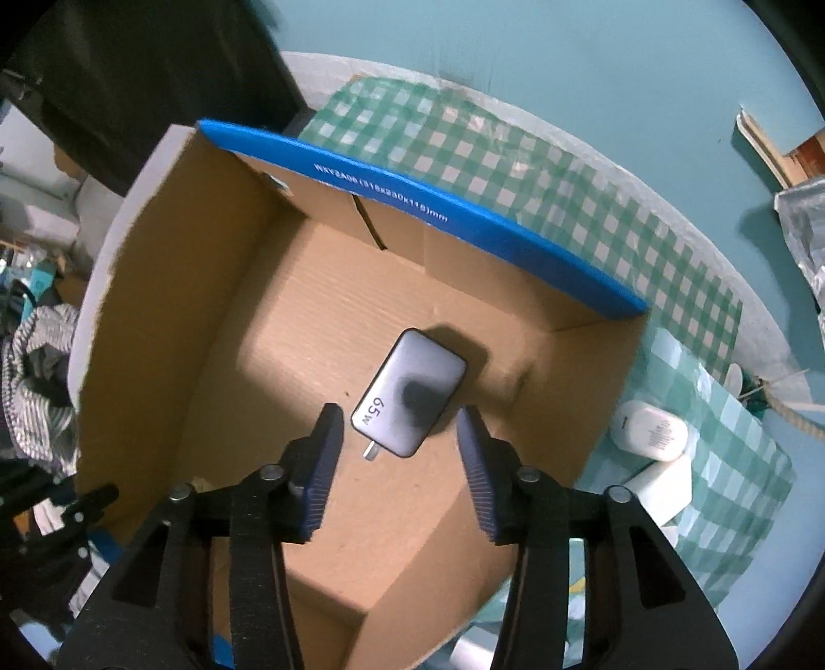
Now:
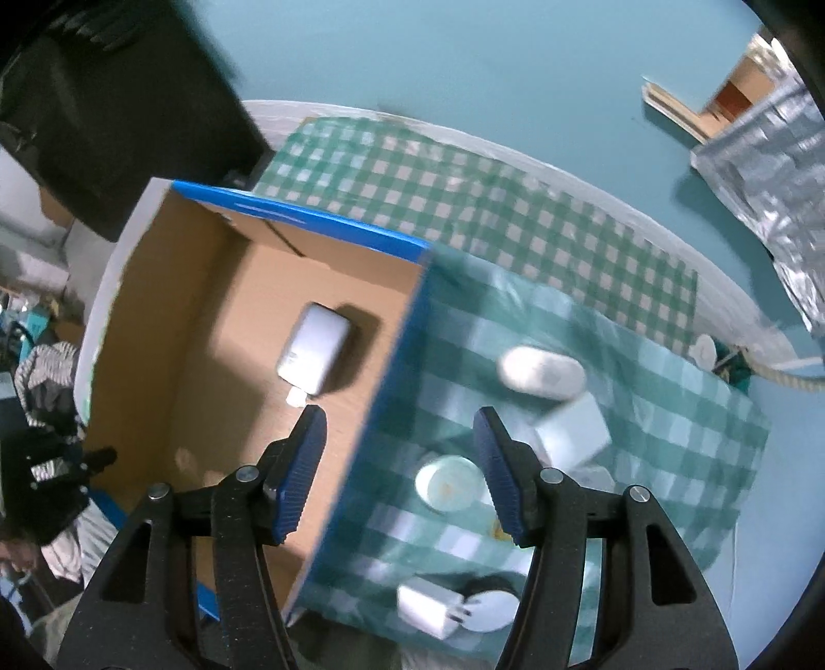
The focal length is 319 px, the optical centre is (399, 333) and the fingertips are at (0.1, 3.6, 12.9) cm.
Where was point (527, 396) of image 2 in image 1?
[632, 456]
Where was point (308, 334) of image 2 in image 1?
[400, 371]
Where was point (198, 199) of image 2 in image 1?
[240, 152]
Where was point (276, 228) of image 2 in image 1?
[364, 208]
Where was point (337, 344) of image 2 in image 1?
[445, 391]
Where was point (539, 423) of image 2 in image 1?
[632, 482]
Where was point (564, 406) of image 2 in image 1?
[661, 467]
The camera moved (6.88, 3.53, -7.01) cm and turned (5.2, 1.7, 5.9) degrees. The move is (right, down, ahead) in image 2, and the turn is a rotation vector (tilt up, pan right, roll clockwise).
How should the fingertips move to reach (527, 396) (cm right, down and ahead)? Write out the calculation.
Same point in image 1: (632, 456)
Lens distortion: too large to triangulate
Estimated depth ≈ 25.2 cm
Right of the camera ≈ 10.8 cm
Down from the camera ≈ 5.3 cm
From the fingertips = (right, down, depth) - fingertips = (10.8, 5.3, 25.2) - (0.1, 3.6, 12.9) = (10.7, 1.7, 12.3) cm
Between the fingers? no
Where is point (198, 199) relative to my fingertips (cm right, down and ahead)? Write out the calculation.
Same point in image 1: (240, 152)
Lens distortion: too large to triangulate
Estimated depth ≈ 20.5 cm
Right of the camera ≈ -16.4 cm
Down from the camera ≈ -10.9 cm
From the fingertips = (right, down, depth) - fingertips = (-16.4, -10.9, 20.5) - (0.1, 3.6, 12.9) = (-16.5, -14.5, 7.6) cm
Between the fingers? no
